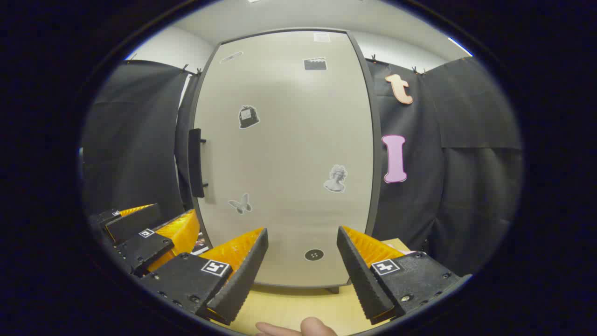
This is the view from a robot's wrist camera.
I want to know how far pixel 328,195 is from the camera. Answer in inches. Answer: Depth: 10.3 inches.
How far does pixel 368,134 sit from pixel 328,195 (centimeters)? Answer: ~14.5 centimeters
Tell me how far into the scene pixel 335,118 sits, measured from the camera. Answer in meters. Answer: About 0.244 meters from the camera.
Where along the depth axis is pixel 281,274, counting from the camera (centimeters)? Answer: I'd say 29.0 centimeters.
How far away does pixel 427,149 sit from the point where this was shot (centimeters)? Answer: The camera is 65.7 centimeters from pixel 427,149.
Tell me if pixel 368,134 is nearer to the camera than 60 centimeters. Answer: yes
